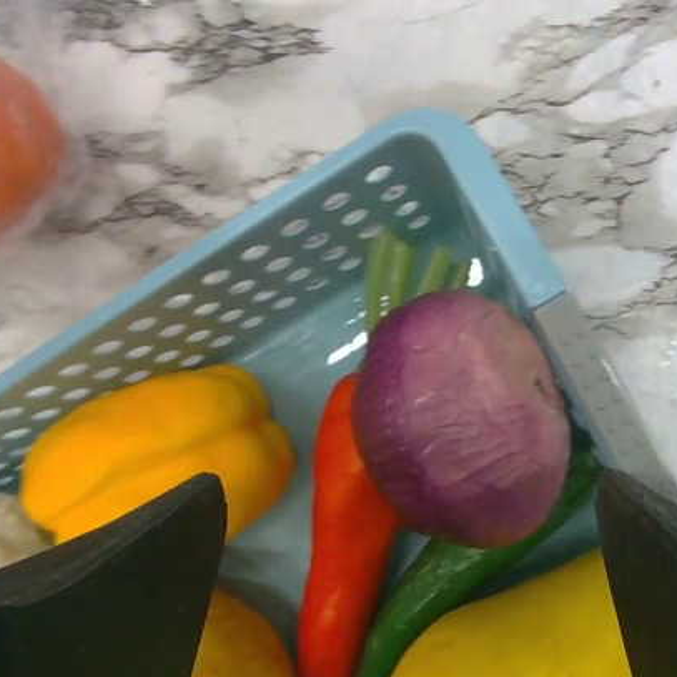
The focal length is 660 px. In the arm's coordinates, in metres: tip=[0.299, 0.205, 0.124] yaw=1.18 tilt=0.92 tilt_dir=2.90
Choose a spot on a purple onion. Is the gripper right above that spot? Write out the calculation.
Purple onion: at (461, 413)
Going straight down, the gripper lands at: (421, 483)
Error right in the picture ≈ 0.010 m
Error up in the picture ≈ 0.017 m
Picture right, in the arm's axes = (cos(yaw), sin(yaw)) = (cos(1.18), sin(1.18)) = (0.381, 0.925)
Picture up, in the arm's axes = (-sin(yaw), cos(yaw)) = (-0.925, 0.381)
Move = error right · picture right + error up · picture up = 0.010 · (0.381, 0.925) + 0.017 · (-0.925, 0.381) = (-0.012, 0.016) m
New position = tip + move = (0.299, 0.205) + (-0.012, 0.016) = (0.287, 0.221) m
Distance to move = √((-0.012)² + 0.016²) = 0.02000 m
Lined up (within 0.02 m)? 0.02000 ≥ 0.02, so no
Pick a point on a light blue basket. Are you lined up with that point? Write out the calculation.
Light blue basket: at (290, 266)
Going straight down, the gripper lands at: (421, 483)
Error right in the picture ≈ -0.052 m
Error up in the picture ≈ 0.066 m
Picture right, in the arm's axes = (cos(yaw), sin(yaw)) = (cos(1.18), sin(1.18)) = (0.381, 0.925)
Picture up, in the arm's axes = (-sin(yaw), cos(yaw)) = (-0.925, 0.381)
Move = error right · picture right + error up · picture up = -0.052 · (0.381, 0.925) + 0.066 · (-0.925, 0.381) = (-0.081, -0.023) m
New position = tip + move = (0.299, 0.205) + (-0.081, -0.023) = (0.218, 0.182) m
Distance to move = √((-0.081)² + (-0.023)²) = 0.084 m
Lined up (within 0.02 m)? 0.084 ≥ 0.02, so no
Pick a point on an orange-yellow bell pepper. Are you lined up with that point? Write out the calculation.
Orange-yellow bell pepper: at (148, 446)
Going straight down, the gripper lands at: (421, 483)
Error right in the picture ≈ -0.099 m
Error up in the picture ≈ 0.008 m
Picture right, in the arm's axes = (cos(yaw), sin(yaw)) = (cos(1.18), sin(1.18)) = (0.381, 0.925)
Picture up, in the arm's axes = (-sin(yaw), cos(yaw)) = (-0.925, 0.381)
Move = error right · picture right + error up · picture up = -0.099 · (0.381, 0.925) + 0.008 · (-0.925, 0.381) = (-0.045, -0.089) m
New position = tip + move = (0.299, 0.205) + (-0.045, -0.089) = (0.254, 0.116) m
Distance to move = √((-0.045)² + (-0.089)²) = 0.100 m
Lined up (within 0.02 m)? 0.100 ≥ 0.02, so no
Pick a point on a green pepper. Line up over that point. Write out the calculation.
Green pepper: at (448, 583)
Going straight down, the gripper lands at: (421, 483)
Error right in the picture ≈ -0.006 m (measured in the arm's xy plane; from this camera angle, the point appears right of the landing spot)
Error up in the picture ≈ -0.041 m
Picture right, in the arm's axes = (cos(yaw), sin(yaw)) = (cos(1.18), sin(1.18)) = (0.381, 0.925)
Picture up, in the arm's axes = (-sin(yaw), cos(yaw)) = (-0.925, 0.381)
Move = error right · picture right + error up · picture up = -0.006 · (0.381, 0.925) + (-0.041) · (-0.925, 0.381) = (0.036, -0.021) m
New position = tip + move = (0.299, 0.205) + (0.036, -0.021) = (0.335, 0.184) m
Distance to move = √(0.036² + (-0.021)²) = 0.042 m
Lined up before moving (within 0.02 m)? 0.042 ≥ 0.02, so no
